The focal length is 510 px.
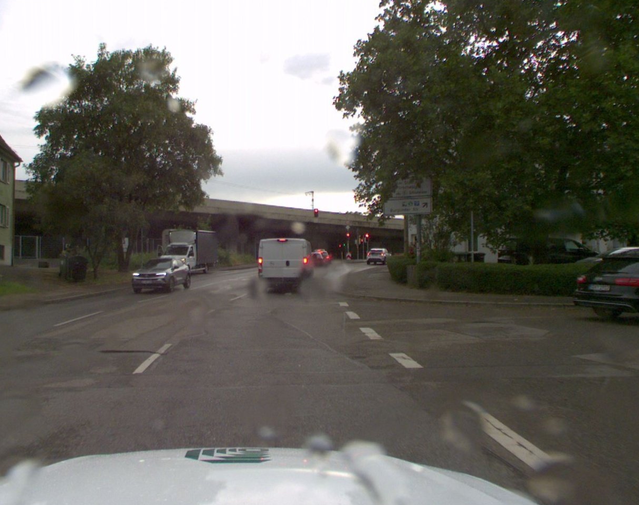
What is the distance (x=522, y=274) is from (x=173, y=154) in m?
20.1

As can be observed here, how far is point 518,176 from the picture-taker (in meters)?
19.0

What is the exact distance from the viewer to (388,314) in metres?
13.5

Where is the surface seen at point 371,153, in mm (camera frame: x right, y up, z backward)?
(2211, 4692, -25463)

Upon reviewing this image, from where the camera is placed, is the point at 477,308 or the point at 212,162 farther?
the point at 212,162

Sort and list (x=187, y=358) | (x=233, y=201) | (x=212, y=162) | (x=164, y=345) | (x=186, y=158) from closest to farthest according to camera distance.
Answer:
(x=187, y=358)
(x=164, y=345)
(x=186, y=158)
(x=212, y=162)
(x=233, y=201)

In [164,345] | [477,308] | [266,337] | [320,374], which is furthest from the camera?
[477,308]

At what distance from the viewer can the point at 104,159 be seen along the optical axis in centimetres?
2793

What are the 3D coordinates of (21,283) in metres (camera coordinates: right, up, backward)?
(-13.95, -1.44, -21.69)

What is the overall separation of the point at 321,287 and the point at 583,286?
12957mm

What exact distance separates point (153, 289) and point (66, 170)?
40.8ft

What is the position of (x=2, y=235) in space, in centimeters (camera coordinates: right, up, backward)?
(-2031, 112, -2947)

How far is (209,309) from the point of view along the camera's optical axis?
1479 cm

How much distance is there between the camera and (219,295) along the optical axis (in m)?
19.9

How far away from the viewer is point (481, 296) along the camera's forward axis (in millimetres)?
17618

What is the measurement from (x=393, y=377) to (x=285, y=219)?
2452 inches

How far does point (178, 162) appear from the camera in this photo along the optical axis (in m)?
30.4

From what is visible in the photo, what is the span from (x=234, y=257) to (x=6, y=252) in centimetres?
2652

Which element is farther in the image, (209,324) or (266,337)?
(209,324)

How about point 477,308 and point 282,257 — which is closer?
point 477,308

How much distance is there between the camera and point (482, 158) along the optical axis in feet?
65.0

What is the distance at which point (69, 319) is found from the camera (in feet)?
40.4

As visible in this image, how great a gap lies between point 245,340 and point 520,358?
433 centimetres
